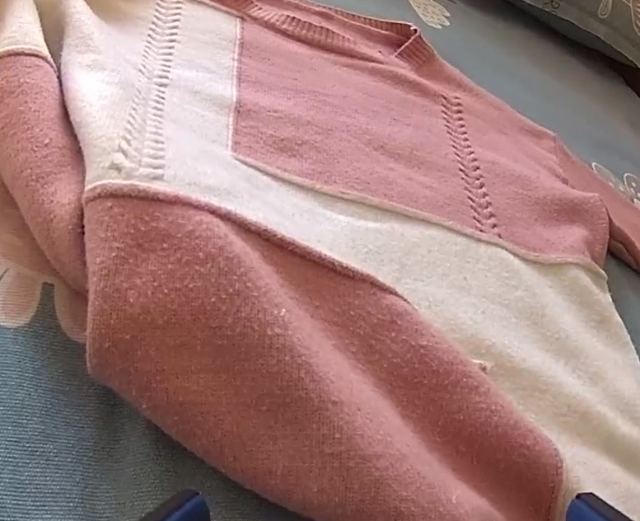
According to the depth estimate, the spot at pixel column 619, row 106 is 0.852 meters from the camera.
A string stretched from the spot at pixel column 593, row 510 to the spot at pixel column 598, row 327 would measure 0.280 meters.
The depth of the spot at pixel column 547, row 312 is 0.352 meters.
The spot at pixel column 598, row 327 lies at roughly 0.367 meters from the camera.
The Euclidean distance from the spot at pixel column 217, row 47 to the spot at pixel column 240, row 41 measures 0.024 meters.
